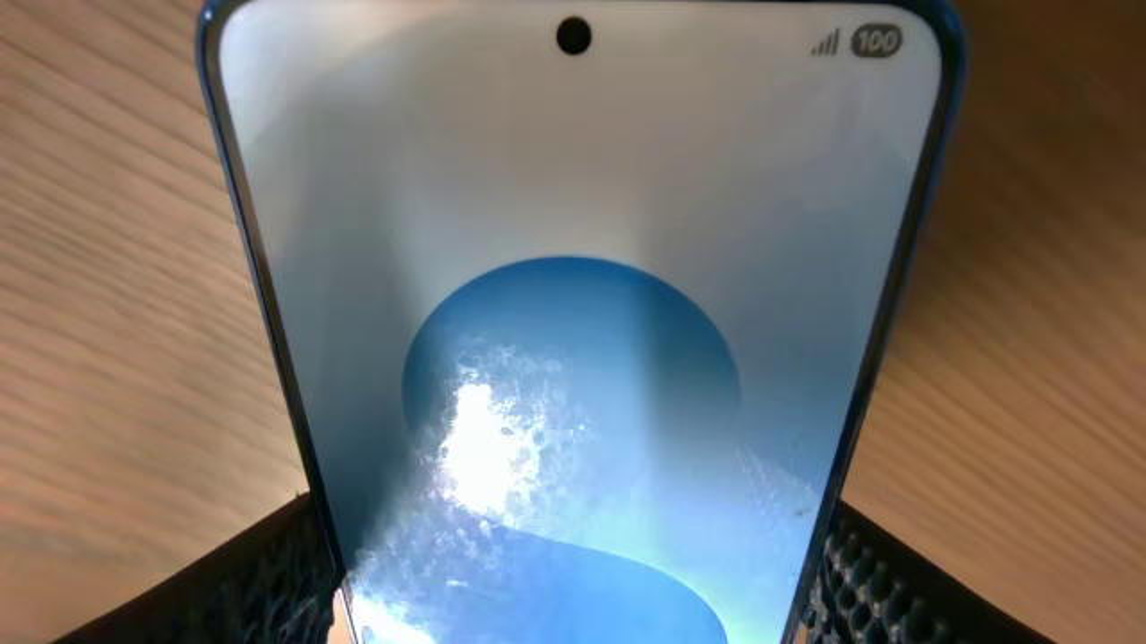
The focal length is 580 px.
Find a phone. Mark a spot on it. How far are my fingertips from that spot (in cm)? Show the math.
Where the fingertips would meet: at (571, 528), depth: about 9.5 cm
Phone: at (582, 195), depth: about 6.3 cm
Ahead = object depth - fingertip depth = 6.3 - 9.5 = -3.2 cm
Right of the fingertips: about 0.2 cm
Down from the fingertips: about -4.7 cm
Distance = sqrt(ahead^2 + right^2 + down^2) = sqrt((-3.2)^2 + 0.2^2 + (-4.7)^2) = 5.7 cm
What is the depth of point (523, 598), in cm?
8.8
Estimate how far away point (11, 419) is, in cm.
11.1
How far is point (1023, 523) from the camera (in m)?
0.132
